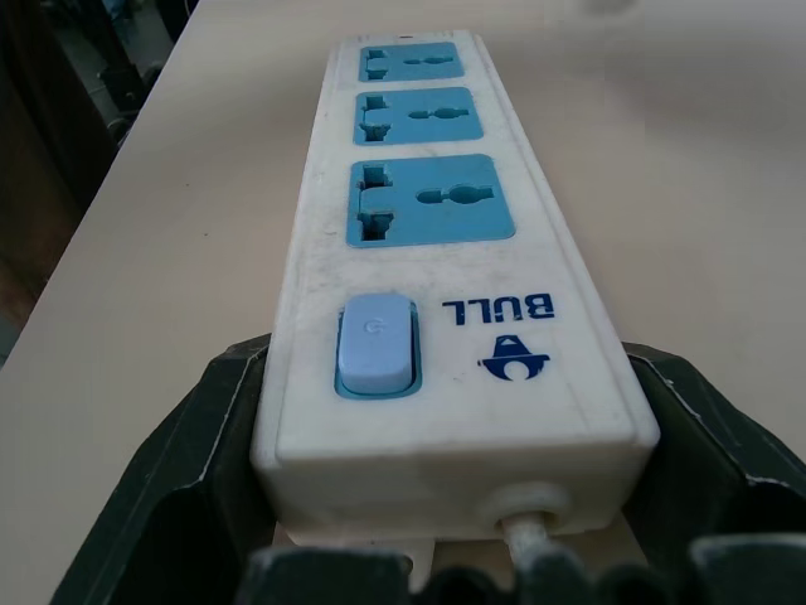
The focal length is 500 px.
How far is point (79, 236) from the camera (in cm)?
18.0
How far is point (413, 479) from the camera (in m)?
0.07
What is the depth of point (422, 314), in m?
0.08
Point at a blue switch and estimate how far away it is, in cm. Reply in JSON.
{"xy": [375, 359], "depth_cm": 7.0}
